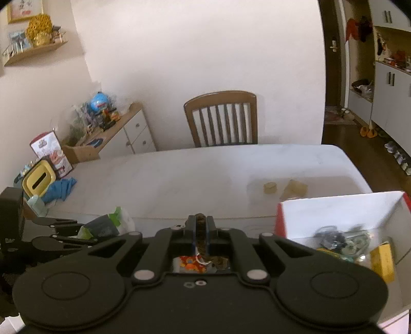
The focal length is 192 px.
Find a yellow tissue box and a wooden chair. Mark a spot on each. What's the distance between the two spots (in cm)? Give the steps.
Yellow tissue box: at (38, 181), depth: about 60.3 cm
Wooden chair: at (222, 119), depth: about 124.3 cm
Gap across the image: about 93.7 cm
Depth gap = 124.3 - 60.3 = 64.0 cm
Distance = sqrt(gap across the image^2 + depth gap^2) = sqrt(93.7^2 + 64.0^2) = 113.5 cm
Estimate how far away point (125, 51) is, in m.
1.019
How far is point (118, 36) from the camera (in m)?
0.941
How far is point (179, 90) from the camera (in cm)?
117.8
